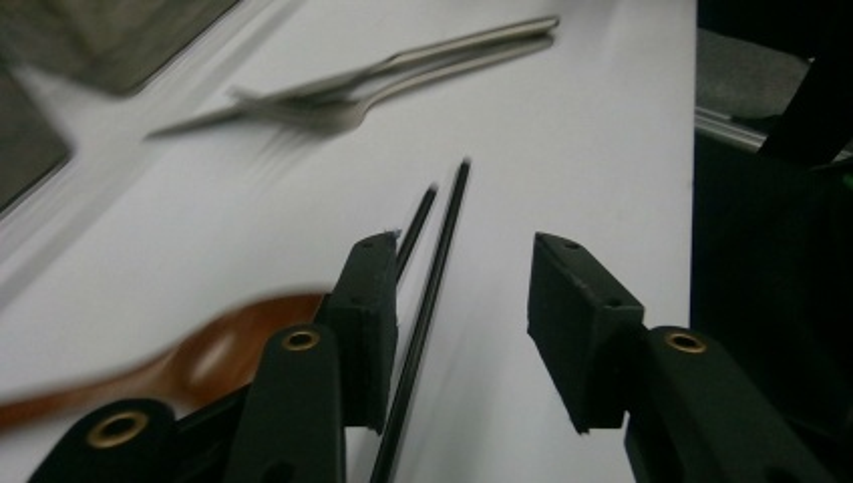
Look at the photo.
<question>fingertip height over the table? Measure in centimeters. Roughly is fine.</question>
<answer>Around 5 centimetres.</answer>
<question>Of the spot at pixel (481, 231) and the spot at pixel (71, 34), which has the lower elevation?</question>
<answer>The spot at pixel (481, 231).</answer>
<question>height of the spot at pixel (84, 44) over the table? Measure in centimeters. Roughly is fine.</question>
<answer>Around 3 centimetres.</answer>
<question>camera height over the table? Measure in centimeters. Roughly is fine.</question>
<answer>Around 15 centimetres.</answer>
